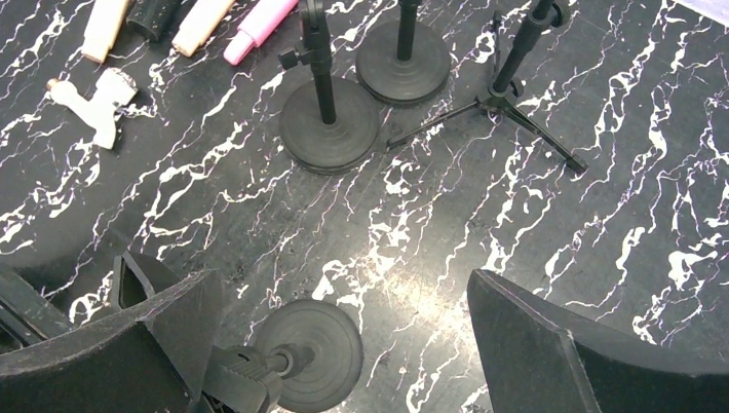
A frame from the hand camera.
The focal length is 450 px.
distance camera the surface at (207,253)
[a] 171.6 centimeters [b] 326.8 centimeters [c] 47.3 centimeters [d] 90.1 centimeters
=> c
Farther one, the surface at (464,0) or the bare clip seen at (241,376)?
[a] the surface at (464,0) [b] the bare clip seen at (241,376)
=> a
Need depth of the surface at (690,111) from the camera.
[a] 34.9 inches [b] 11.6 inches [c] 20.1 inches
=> c
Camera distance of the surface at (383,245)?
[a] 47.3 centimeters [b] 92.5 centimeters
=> a
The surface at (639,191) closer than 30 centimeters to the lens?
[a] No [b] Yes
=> a
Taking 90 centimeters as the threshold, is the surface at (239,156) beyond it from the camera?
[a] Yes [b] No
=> b
